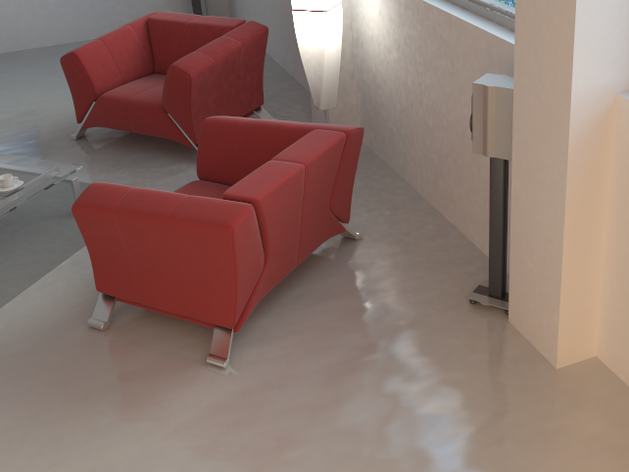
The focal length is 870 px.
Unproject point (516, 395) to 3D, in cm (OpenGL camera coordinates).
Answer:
(83, -65, -354)

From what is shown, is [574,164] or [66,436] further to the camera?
[66,436]

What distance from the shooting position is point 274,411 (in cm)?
360

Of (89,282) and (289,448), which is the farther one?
(89,282)

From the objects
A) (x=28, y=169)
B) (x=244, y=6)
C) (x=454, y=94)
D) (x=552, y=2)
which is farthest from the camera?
(x=244, y=6)

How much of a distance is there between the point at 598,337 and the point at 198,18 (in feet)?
13.0

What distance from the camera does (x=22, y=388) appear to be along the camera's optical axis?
12.8 feet

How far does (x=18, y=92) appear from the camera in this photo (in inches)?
295

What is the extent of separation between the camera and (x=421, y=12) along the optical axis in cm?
458

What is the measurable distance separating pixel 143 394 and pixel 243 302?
57 cm

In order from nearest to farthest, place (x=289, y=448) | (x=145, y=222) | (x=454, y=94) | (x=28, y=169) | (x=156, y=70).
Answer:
(x=289, y=448) → (x=145, y=222) → (x=454, y=94) → (x=28, y=169) → (x=156, y=70)

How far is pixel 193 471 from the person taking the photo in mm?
3342

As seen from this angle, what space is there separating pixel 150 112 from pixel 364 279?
2.23 m

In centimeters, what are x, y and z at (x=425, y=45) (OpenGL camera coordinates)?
(60, 103, -463)

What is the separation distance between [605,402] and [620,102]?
1208 millimetres

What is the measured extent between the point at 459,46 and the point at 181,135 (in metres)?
2.27

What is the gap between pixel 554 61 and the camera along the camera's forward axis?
3120mm

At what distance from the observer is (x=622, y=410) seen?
134 inches

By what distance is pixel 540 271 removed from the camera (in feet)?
11.8

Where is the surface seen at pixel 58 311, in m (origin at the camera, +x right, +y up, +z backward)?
(-1.26, -0.37, -4.41)

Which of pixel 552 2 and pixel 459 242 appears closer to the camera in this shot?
pixel 552 2

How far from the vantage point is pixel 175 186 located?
559cm

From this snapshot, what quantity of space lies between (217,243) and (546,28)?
1561 millimetres
